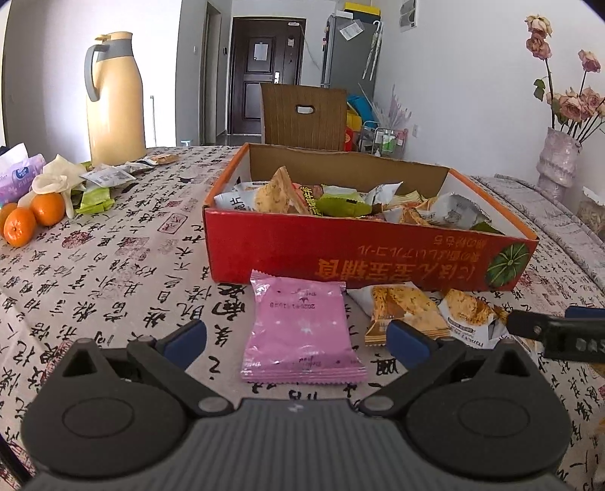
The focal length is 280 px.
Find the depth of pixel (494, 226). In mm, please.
287 mm.
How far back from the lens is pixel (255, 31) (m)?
Its depth is about 3.468 m.
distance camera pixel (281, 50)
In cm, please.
Roughly 368.8 cm.
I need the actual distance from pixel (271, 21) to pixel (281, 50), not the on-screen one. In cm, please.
They're about 56.4 cm apart.
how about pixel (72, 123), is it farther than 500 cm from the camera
No
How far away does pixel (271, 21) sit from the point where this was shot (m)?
That's 3.380 m.
